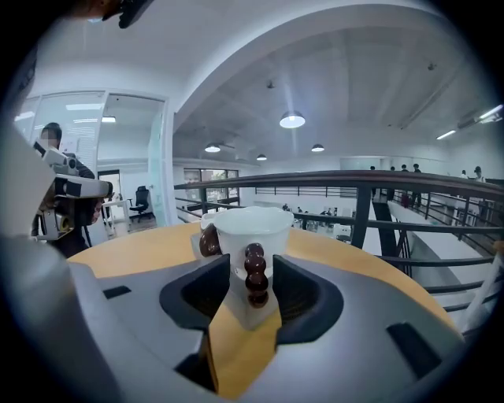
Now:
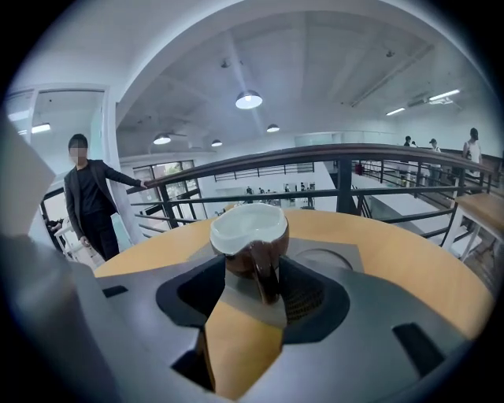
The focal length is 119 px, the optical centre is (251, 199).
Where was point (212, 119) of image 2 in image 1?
[259, 135]
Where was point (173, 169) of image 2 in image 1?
[219, 176]
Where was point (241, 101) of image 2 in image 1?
[285, 120]
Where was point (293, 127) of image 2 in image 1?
[338, 148]
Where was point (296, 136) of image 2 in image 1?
[342, 158]
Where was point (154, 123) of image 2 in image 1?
[207, 133]
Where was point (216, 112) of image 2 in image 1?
[263, 129]
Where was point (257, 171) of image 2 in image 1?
[298, 190]
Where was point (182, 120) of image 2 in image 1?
[232, 134]
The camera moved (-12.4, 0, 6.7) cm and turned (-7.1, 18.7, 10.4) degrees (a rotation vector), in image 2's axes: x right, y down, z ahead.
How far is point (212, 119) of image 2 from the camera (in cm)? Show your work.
Same point in image 1: (259, 135)
Lens distortion: too large to triangulate
Estimated depth ≈ 420.4 cm
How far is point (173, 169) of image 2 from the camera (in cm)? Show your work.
Same point in image 1: (219, 176)
Lens distortion: too large to triangulate
Estimated depth ≈ 513.9 cm
